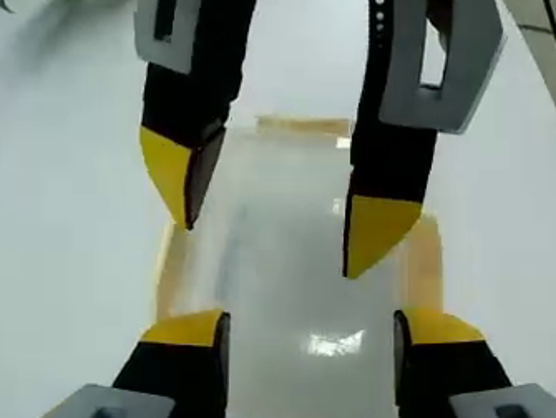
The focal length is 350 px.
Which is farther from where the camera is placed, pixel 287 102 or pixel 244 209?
pixel 287 102

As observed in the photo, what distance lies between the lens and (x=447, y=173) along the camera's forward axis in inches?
9.53

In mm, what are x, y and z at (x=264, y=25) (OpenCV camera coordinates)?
(-19, -198, 349)

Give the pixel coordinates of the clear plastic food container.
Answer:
(287, 277)

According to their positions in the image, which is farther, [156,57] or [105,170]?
[105,170]

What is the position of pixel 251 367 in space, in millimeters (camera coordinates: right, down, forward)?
(-19, 100, 205)

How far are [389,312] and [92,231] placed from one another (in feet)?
0.761

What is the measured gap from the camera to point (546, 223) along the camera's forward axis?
0.210m

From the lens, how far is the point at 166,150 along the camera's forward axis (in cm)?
11.1

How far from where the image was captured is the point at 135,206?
0.268m

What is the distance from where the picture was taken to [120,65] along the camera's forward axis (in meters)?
0.355

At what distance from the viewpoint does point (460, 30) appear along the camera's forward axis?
6.1 cm

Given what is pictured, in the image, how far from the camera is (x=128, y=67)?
35.0cm

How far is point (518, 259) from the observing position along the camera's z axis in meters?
0.204

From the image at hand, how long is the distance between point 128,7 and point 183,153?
452mm

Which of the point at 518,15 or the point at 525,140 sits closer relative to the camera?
the point at 525,140

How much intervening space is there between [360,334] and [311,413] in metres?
0.060

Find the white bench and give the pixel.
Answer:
[5, 244]

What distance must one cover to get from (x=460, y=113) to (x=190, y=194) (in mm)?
91
